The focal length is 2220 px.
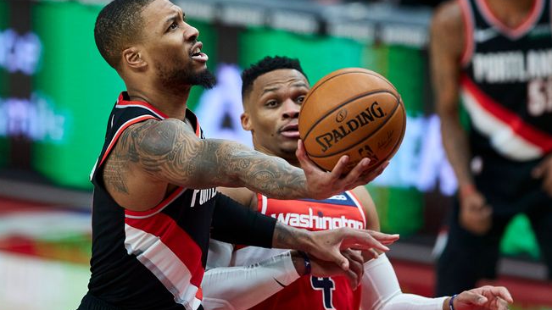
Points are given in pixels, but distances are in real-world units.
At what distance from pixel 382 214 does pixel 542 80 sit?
5.93 meters

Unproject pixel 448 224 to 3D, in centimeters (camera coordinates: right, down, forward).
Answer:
(105, 42, 1353)

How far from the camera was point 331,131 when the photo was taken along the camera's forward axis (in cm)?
701

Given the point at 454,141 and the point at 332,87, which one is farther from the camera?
the point at 454,141

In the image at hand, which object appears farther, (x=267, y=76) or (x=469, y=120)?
(x=469, y=120)

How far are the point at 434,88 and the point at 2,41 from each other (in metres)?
5.23

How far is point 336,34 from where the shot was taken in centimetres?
1960

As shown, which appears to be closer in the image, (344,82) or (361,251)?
(344,82)

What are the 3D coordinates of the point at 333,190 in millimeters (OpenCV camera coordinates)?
(174, 106, 6723)

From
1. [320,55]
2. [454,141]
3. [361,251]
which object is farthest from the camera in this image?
[320,55]

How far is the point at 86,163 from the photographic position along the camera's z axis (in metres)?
21.8

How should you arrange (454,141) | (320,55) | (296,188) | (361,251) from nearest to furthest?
(296,188)
(361,251)
(454,141)
(320,55)

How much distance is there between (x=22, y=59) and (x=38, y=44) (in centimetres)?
26

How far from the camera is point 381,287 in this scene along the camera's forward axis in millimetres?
9297

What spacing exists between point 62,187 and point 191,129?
15.0 metres

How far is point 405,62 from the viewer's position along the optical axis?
63.0 ft

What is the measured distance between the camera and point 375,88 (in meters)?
7.32

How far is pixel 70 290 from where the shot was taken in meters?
17.1

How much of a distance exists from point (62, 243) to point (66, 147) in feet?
7.50

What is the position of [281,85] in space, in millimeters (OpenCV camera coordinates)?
(25, -287, 9228)

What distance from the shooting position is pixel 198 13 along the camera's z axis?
20.7 meters

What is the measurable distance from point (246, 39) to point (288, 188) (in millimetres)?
13390

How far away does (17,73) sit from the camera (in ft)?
72.5
